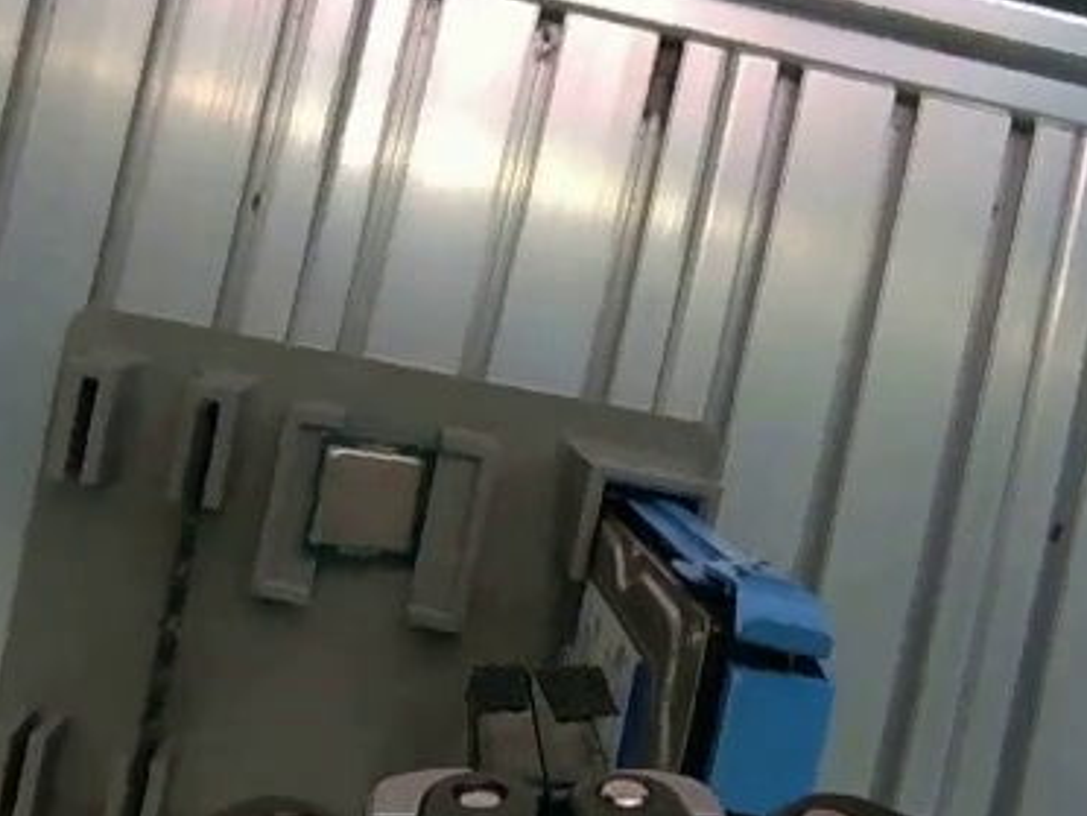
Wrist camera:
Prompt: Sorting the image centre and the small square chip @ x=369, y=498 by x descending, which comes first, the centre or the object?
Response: The centre.

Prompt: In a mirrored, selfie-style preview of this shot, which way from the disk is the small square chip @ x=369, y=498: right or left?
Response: Right.

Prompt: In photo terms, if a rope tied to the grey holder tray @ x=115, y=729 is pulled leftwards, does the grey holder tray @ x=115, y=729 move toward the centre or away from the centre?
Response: Away from the centre.

